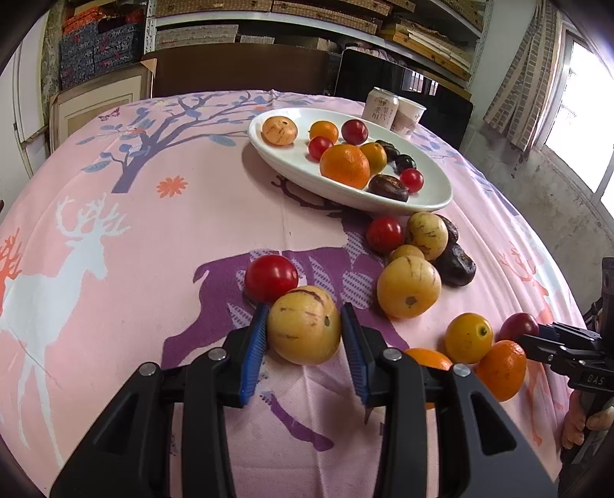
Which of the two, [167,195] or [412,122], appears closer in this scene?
[167,195]

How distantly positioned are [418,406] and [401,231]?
0.143 metres

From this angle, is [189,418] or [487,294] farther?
[487,294]

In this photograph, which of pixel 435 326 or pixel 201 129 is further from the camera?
pixel 201 129

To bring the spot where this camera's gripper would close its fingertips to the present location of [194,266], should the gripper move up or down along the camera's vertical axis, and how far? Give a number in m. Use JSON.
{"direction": "up", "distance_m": 0.026}

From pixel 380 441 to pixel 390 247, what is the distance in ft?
0.449

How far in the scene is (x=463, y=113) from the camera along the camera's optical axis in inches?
42.08

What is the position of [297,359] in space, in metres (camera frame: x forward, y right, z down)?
(0.104, -0.003, 0.051)

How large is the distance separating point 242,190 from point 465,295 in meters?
0.227

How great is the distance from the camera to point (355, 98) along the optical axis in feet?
3.143

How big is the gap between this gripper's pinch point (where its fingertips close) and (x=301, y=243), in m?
0.063

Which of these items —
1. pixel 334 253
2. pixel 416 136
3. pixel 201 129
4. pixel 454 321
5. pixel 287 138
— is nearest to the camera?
pixel 454 321

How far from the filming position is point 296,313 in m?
0.101

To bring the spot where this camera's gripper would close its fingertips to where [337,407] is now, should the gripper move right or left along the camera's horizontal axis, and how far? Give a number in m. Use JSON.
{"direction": "right", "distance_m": 0.018}

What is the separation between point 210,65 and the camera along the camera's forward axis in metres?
0.751

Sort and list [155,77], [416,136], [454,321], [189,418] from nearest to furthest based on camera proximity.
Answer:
1. [189,418]
2. [454,321]
3. [416,136]
4. [155,77]

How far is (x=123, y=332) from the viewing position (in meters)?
0.105

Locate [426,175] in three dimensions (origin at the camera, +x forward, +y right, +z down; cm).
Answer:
(28.1, 16.9, -10.6)

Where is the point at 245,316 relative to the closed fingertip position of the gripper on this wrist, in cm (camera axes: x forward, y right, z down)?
(0.2, -3.4, 0.3)

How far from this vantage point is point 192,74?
29.54 inches

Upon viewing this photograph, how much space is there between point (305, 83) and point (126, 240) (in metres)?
1.142

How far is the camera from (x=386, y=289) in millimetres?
137

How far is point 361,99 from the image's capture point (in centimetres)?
96.2

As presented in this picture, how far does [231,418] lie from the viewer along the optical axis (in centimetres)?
9.3

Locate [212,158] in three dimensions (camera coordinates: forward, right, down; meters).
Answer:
(0.236, -0.102, -0.106)

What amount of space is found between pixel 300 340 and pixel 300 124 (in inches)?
12.17
